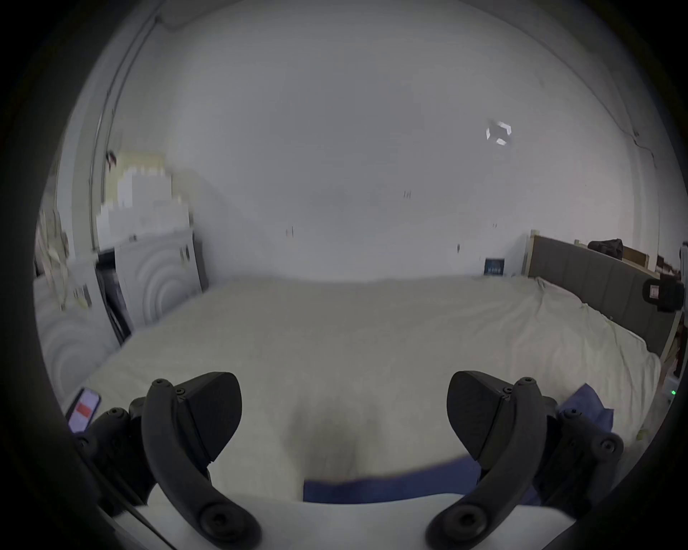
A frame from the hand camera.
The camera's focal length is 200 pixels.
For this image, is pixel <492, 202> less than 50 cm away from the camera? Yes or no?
No.
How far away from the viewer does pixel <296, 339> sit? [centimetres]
Roughly 56.3 cm.
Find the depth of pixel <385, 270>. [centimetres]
Roughly 112.6 cm.
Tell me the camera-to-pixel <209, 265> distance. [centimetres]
Roughly 114.9 cm.
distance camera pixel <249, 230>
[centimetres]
Roughly 107.8 cm.
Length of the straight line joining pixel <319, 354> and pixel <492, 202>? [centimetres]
Roughly 127.9 cm.
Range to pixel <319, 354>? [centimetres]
Roughly 50.4 cm.
